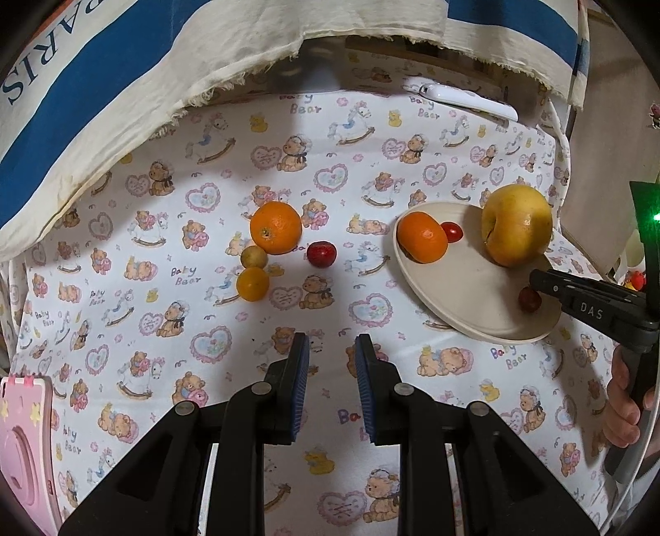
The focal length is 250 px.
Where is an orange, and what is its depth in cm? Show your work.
Position in the image: (276, 226)
Edges: (257, 209), (295, 246)
Size in pixels = sqrt((295 - 257)**2 + (246 - 209)**2) = 53 px
Actual size ~ 5.0 cm
Depth = focal length * actual size / size in pixels = 250 * 5.0 / 53 = 23.6 cm
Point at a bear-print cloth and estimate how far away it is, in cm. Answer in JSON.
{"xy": [136, 320], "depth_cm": 18.8}
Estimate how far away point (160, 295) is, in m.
0.210
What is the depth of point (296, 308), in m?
0.205
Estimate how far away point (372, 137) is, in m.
0.223
